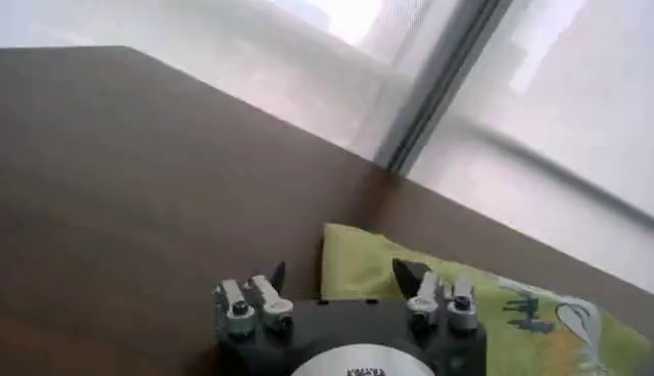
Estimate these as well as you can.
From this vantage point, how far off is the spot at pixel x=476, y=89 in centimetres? 73.3
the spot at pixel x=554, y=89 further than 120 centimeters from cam no
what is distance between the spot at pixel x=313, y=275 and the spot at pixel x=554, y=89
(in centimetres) 75.1
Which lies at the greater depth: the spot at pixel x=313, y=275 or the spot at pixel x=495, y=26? spot at pixel x=495, y=26
